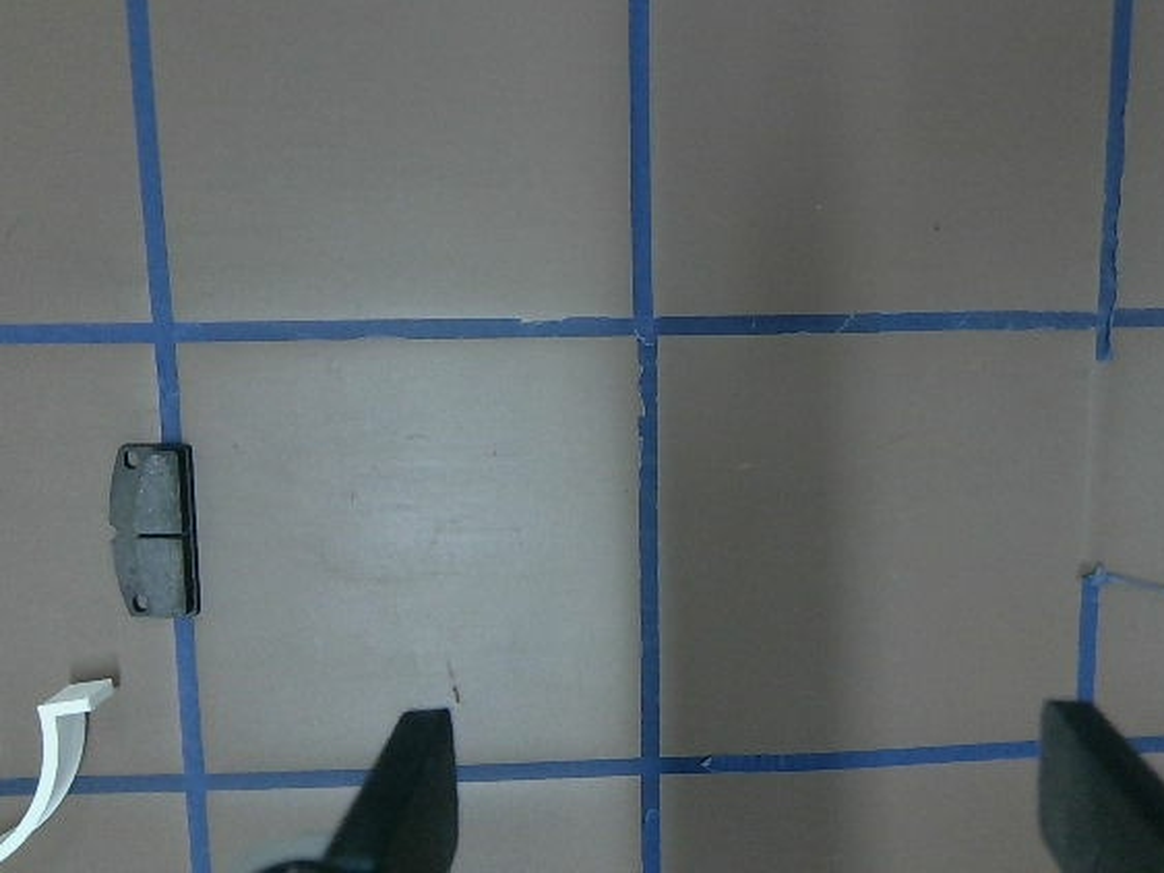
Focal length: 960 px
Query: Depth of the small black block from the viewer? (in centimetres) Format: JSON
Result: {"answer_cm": 48.1}
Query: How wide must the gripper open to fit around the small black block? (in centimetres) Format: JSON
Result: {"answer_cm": 4.2}
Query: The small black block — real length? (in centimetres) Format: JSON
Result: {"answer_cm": 8.9}
